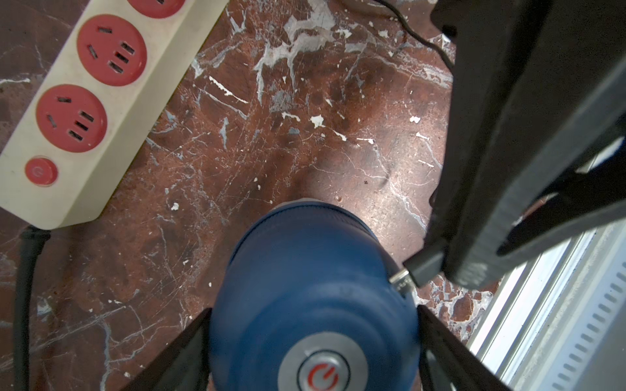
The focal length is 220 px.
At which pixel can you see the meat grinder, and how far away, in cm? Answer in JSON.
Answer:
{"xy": [305, 287], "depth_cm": 7.0}

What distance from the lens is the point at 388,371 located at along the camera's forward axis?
0.074m

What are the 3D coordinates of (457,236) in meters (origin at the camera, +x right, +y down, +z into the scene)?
(0.046, 0.012, 0.069)

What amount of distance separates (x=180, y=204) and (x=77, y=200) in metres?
0.056

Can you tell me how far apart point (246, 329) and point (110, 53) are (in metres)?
0.163

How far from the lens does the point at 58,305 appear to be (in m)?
0.169

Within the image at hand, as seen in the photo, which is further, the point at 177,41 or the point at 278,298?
the point at 177,41

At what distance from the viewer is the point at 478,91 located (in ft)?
0.208

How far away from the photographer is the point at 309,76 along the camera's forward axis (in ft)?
0.558

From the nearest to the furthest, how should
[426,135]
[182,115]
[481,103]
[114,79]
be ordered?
[481,103]
[114,79]
[182,115]
[426,135]

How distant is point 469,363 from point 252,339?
6.5 cm

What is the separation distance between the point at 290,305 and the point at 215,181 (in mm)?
130

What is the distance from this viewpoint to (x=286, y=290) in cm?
7.0

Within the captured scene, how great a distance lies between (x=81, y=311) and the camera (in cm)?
17.1

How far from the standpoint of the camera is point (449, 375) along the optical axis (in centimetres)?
6.8

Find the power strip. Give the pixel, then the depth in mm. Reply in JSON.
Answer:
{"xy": [159, 77], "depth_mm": 140}

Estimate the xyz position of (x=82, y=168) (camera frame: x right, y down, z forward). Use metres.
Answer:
(-0.140, -0.015, 0.134)

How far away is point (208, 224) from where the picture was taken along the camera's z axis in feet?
0.570
